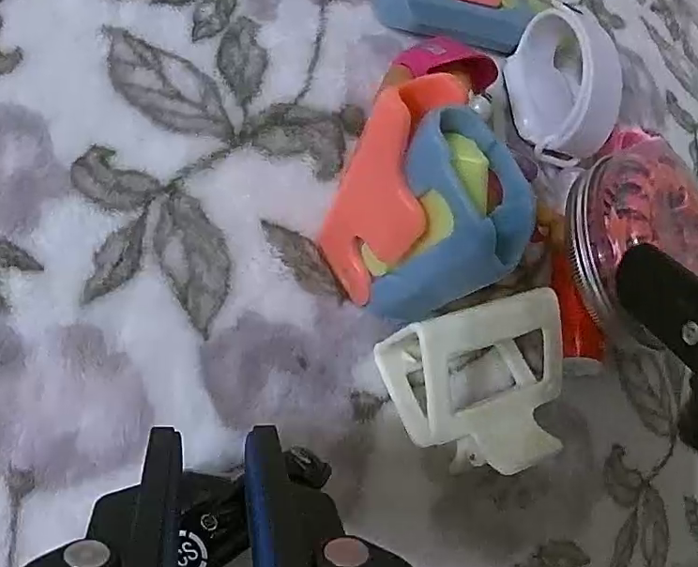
**Question:** Is the cream plastic hair clip at (x=477, y=380) in excess of 0.3 metres from the lens? (Y/N)
**Answer:** N

**Question:** Is the point at (x=339, y=257) in excess of 0.3 metres from the lens? (Y/N)
**Answer:** N

**Question:** Is the point at (x=198, y=80) in excess of 0.4 metres from the lens? (Y/N)
**Answer:** N

**Question:** Is the point at (x=48, y=276) in excess of 0.21 metres from the lens? (Y/N)
**Answer:** N

